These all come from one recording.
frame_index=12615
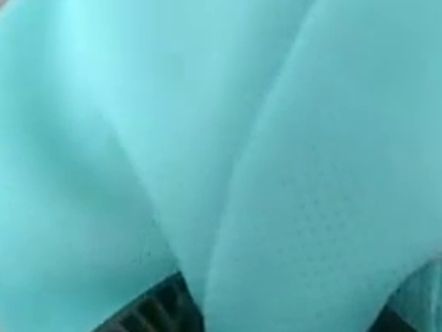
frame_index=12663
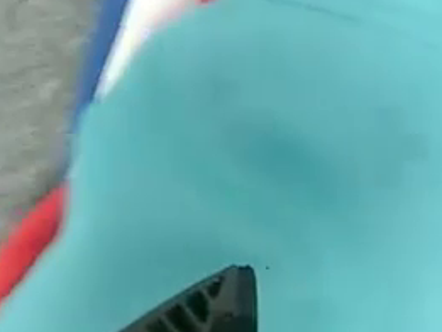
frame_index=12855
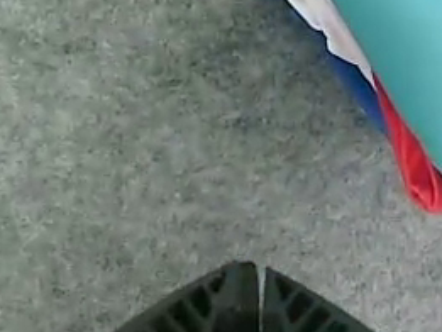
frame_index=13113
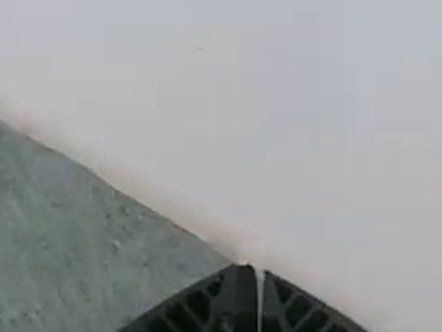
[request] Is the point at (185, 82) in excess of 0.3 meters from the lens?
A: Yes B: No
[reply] A
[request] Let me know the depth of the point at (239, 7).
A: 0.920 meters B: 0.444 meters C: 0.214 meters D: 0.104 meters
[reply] B
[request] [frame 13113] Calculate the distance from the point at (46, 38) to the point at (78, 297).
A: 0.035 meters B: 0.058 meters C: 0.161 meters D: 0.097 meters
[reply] C
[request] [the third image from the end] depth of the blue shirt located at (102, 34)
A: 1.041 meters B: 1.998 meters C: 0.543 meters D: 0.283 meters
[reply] D
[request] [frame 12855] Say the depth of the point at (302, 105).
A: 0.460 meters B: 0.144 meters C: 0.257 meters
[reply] C
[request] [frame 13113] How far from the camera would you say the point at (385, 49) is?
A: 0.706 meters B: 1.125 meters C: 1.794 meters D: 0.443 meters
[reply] D
